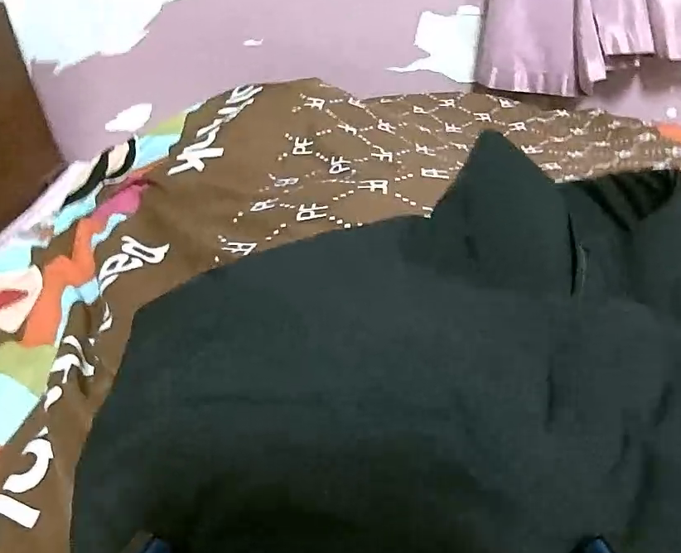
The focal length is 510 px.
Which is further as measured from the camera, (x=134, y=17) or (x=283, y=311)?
(x=134, y=17)

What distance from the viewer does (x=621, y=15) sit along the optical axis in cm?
75.0

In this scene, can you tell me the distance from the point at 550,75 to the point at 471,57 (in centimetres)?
15.9

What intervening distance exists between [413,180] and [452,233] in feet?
0.62

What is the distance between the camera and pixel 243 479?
0.429ft

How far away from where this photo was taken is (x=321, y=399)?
0.16m

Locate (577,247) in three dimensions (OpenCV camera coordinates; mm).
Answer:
(132, -21, 264)

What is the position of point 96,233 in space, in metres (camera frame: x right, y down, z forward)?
(-0.287, -0.064, 0.554)

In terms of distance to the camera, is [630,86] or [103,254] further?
[630,86]

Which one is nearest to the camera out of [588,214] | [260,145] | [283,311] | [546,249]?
[283,311]

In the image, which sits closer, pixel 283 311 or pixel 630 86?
pixel 283 311

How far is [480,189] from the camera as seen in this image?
0.28 metres

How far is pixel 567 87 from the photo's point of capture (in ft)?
2.77

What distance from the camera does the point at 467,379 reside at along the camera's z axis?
165 millimetres

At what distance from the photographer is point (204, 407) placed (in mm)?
158

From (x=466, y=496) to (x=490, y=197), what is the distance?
190 mm

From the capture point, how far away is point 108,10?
889 mm

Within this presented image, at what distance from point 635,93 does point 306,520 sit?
1097 mm

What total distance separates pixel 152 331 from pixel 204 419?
7.6 cm

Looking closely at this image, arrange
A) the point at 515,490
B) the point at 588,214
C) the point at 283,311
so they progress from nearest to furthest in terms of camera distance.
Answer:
the point at 515,490 < the point at 283,311 < the point at 588,214

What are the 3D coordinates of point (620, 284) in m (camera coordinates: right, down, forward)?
(0.158, -0.002, 0.258)

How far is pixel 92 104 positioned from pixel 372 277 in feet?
3.41

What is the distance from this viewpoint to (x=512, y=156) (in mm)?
279
